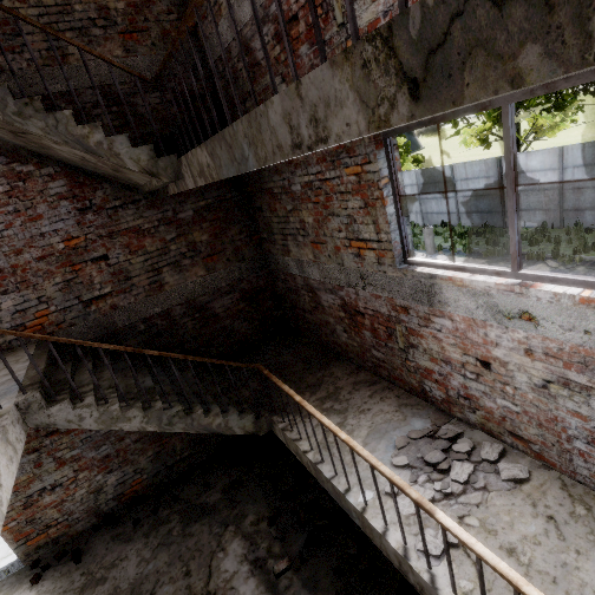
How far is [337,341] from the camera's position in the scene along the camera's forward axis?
6225 mm

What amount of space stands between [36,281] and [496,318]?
6193mm

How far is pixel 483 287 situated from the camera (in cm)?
331

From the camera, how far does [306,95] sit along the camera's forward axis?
1809mm

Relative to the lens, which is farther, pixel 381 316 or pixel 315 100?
pixel 381 316

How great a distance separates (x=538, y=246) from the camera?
1509 centimetres

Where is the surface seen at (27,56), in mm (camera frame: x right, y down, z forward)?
(-3646, -3260, 5300)

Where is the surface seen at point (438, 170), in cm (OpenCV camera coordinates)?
(846, -756, 2269)

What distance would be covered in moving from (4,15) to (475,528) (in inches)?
315

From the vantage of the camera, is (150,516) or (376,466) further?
(150,516)

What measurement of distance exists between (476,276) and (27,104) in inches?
170

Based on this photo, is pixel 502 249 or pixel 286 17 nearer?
pixel 286 17

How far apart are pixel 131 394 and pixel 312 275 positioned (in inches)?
122

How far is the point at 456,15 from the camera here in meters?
1.09

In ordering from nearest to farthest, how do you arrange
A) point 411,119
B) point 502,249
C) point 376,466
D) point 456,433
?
point 411,119 → point 376,466 → point 456,433 → point 502,249

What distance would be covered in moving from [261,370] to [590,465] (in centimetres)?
352

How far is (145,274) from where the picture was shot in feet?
21.2

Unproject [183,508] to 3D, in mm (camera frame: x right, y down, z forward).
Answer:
(-1991, 3703, 6549)

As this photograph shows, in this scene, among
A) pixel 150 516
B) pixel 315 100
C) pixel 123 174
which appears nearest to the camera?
pixel 315 100

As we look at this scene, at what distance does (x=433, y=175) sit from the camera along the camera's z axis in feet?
75.9

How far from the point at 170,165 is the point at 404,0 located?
3.35 meters

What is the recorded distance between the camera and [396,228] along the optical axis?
4111 millimetres

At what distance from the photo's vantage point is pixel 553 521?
2.97 metres
